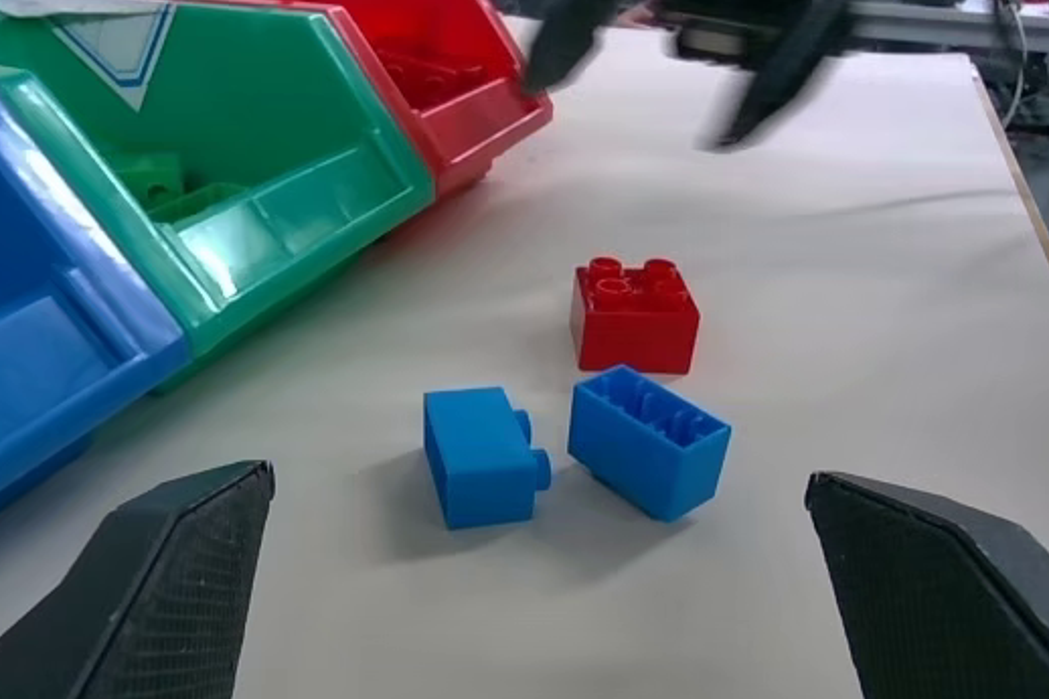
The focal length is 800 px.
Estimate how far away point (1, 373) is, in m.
0.144
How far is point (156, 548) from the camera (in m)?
0.071
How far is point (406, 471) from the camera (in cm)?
19.3
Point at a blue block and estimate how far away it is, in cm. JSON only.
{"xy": [638, 436], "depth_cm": 17.1}
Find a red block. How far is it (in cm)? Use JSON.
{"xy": [634, 319], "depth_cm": 22.1}
